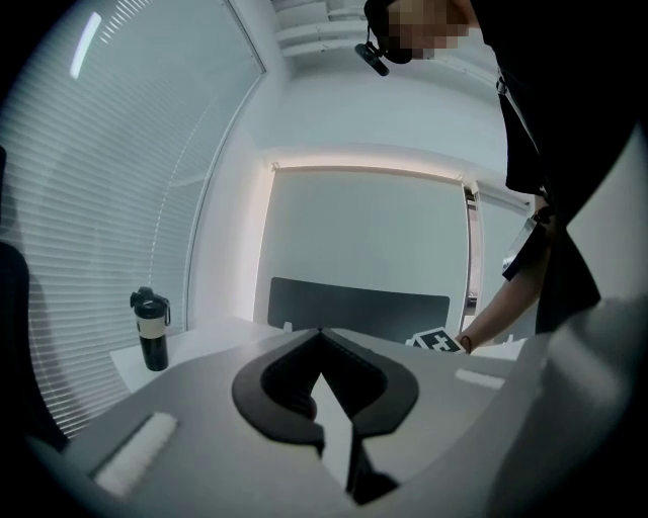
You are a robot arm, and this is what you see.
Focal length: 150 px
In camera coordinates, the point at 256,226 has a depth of 92.2 cm.
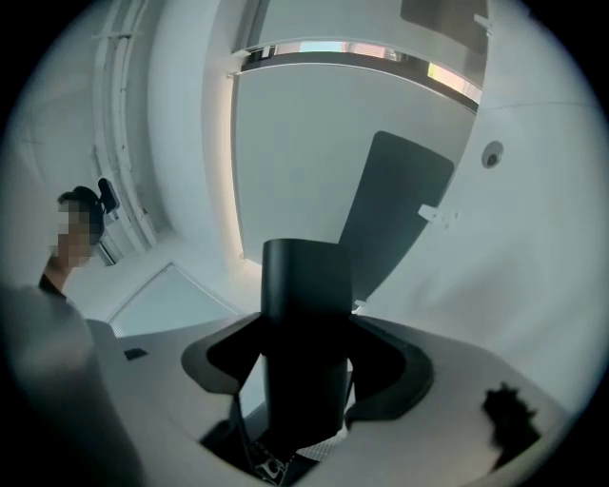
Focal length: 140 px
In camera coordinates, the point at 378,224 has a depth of 43.3 cm.
